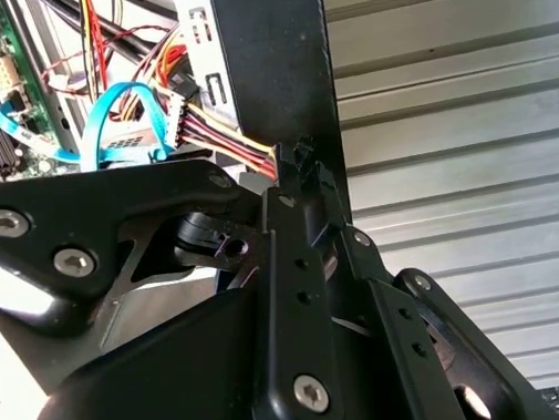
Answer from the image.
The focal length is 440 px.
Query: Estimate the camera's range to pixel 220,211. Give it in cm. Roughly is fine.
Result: It's about 12 cm away.
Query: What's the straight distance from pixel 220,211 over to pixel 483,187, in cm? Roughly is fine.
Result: It comes to 32 cm.
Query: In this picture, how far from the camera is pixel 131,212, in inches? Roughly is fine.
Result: Close to 4 in.
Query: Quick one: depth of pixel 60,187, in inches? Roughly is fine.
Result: Estimated at 3 in.
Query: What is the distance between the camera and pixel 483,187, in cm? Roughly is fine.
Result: 37 cm.
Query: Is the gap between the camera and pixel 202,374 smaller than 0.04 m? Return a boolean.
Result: False
